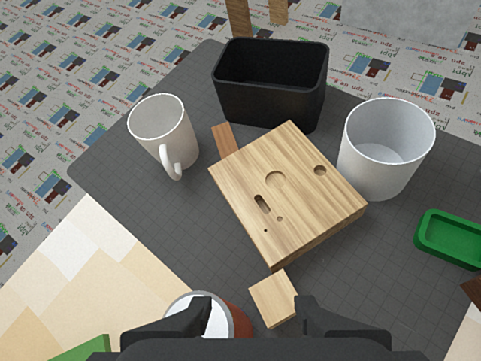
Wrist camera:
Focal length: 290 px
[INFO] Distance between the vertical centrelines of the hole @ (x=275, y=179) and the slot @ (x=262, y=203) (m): 0.038
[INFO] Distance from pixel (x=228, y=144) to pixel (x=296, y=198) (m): 0.154
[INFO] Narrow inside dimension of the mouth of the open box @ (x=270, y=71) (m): 0.090
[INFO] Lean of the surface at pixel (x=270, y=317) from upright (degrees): 90
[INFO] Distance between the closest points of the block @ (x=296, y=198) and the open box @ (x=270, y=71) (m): 0.005
